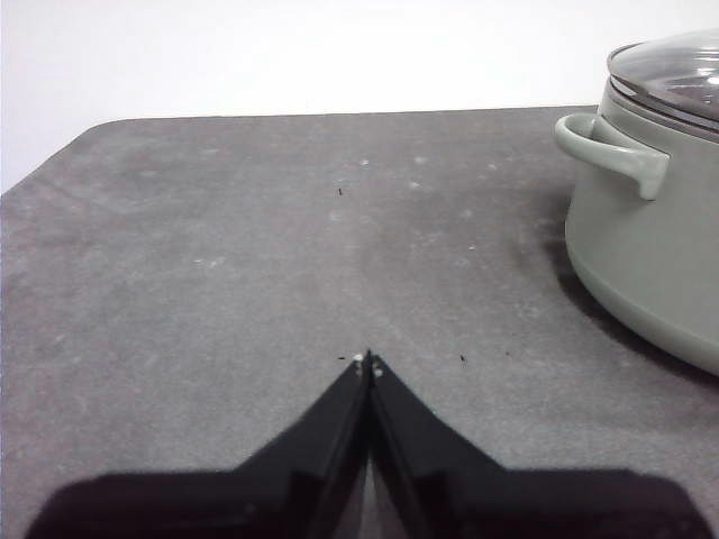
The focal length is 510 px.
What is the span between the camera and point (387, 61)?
71.6 centimetres

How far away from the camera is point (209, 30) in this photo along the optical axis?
679 millimetres

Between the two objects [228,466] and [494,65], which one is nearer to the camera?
[228,466]

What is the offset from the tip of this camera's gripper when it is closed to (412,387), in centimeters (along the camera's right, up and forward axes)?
(2.5, -3.9, 15.3)

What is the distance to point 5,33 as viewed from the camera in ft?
2.154

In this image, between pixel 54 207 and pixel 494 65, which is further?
pixel 494 65

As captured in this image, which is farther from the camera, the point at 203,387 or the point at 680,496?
the point at 203,387

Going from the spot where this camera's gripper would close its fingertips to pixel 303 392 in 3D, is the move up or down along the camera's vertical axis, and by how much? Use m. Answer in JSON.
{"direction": "down", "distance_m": 0.041}

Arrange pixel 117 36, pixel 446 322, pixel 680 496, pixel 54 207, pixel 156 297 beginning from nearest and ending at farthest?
pixel 680 496 < pixel 446 322 < pixel 156 297 < pixel 54 207 < pixel 117 36

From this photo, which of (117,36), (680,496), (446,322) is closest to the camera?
(680,496)

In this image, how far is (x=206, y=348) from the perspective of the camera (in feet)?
1.033

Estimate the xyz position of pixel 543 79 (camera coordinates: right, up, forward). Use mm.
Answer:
(256, 279, 749)

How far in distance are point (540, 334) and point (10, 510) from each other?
11.56 inches

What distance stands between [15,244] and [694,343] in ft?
1.627

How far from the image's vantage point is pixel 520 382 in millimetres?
289

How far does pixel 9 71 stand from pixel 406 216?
596 millimetres

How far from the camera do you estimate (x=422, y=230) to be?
1.449 feet

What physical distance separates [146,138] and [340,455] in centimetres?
67.0

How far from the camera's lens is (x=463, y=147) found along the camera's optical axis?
61.6 cm

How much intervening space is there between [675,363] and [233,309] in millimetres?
277

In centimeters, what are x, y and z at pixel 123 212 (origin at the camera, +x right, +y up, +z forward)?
(-22.7, 5.3, 47.6)

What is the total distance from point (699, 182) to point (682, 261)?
41mm

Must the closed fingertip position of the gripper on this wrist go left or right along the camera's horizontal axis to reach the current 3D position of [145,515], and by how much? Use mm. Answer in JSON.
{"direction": "left", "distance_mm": 22}

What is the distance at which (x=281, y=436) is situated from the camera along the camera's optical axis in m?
0.089

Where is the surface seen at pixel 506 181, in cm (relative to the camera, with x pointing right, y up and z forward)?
(14.3, 9.2, 52.9)

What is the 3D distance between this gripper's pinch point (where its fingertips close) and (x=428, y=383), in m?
0.164

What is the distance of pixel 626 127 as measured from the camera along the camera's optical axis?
27.9cm
